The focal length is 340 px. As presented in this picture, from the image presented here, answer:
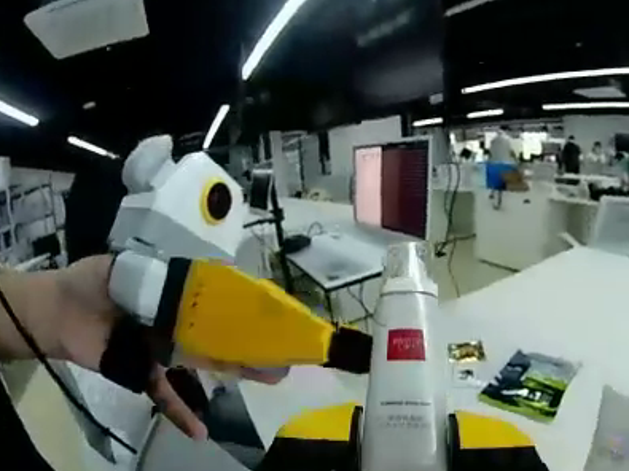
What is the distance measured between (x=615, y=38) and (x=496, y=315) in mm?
4229

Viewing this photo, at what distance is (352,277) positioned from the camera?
2.116 ft

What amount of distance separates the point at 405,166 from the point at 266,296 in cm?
62.7

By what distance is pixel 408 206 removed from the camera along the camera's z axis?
73.8 centimetres

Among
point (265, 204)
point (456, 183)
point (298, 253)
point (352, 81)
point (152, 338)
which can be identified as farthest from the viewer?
point (456, 183)

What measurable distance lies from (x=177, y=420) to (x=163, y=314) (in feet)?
0.22

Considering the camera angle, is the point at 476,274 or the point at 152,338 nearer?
the point at 152,338

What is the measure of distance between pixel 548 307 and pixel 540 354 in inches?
8.05

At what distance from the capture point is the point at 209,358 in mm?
178

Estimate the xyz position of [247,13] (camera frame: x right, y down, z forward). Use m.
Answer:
(-0.832, -2.196, 2.826)

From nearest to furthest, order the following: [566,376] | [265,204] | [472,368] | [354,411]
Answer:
[354,411]
[566,376]
[472,368]
[265,204]

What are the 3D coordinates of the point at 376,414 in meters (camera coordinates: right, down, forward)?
(0.017, 0.058, 0.097)

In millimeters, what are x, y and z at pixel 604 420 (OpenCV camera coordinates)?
(178, 122, 131)

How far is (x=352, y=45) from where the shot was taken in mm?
736

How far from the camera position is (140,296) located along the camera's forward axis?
0.15m

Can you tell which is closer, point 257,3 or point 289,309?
point 289,309

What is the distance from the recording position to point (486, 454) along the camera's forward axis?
0.07 meters

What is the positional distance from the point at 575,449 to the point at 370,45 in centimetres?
82.5

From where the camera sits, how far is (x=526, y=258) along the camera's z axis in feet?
7.91

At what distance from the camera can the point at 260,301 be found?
18.2cm

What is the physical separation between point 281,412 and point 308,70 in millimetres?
962

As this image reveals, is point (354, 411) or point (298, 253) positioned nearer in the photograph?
point (354, 411)

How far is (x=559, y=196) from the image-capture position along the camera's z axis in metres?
2.12
